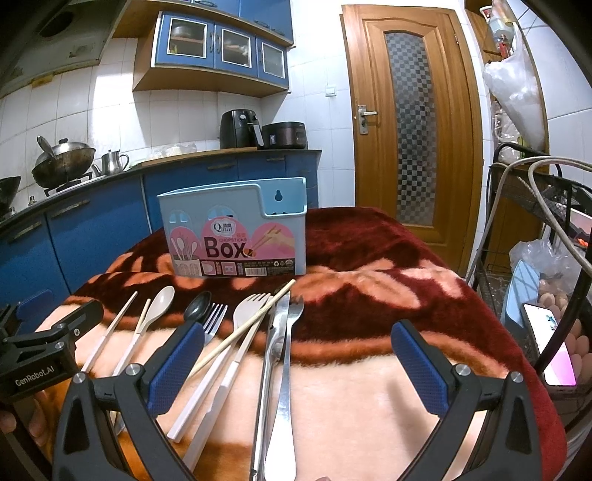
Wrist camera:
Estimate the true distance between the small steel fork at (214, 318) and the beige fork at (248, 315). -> 1.3 inches
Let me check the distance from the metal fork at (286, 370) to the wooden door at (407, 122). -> 54.9 inches
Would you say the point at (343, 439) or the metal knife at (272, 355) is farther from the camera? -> the metal knife at (272, 355)
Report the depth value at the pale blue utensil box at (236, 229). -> 9.8 inches
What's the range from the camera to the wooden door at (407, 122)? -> 40.6 inches
